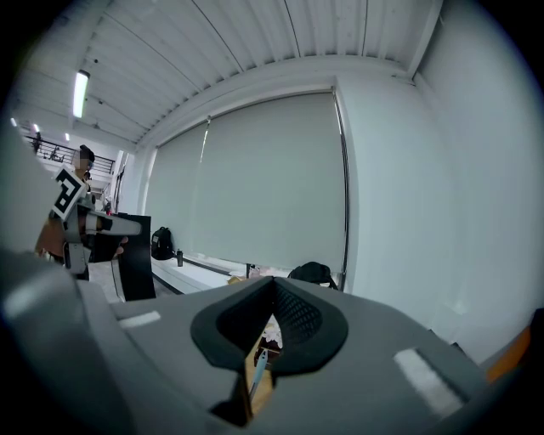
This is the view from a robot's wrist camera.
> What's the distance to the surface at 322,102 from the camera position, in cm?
~107.9 cm.
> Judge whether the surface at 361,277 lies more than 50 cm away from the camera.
Yes.
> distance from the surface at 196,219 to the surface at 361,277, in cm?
~179.7 cm.
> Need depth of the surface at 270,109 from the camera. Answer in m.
~1.258 m.
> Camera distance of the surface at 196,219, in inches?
~58.8 in.
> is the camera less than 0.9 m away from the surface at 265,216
No.
